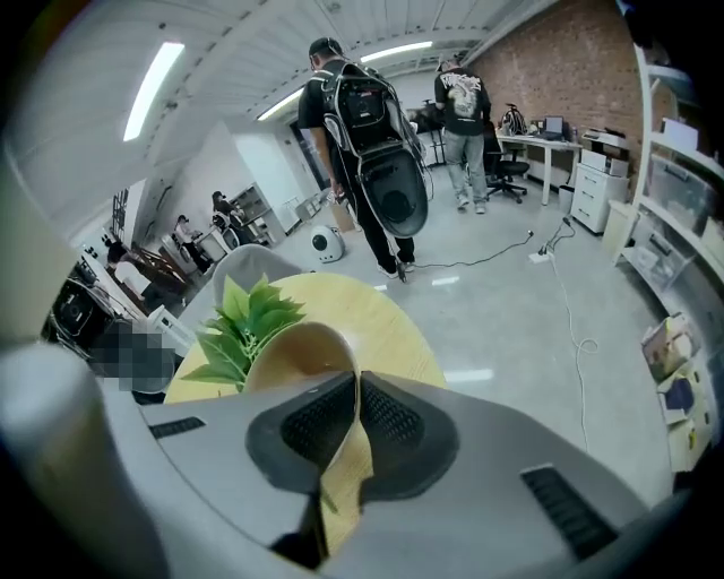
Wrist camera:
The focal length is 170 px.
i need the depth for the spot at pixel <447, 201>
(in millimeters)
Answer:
~2132 millimeters
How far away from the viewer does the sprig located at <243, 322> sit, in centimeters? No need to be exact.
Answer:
~21 centimeters
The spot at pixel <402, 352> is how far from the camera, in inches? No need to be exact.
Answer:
~7 inches
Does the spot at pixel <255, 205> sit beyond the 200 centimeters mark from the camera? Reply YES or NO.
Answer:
YES
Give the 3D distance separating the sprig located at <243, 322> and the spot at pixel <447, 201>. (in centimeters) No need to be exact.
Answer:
~270 centimeters
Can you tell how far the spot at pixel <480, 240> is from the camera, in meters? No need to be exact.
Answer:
~1.36 meters
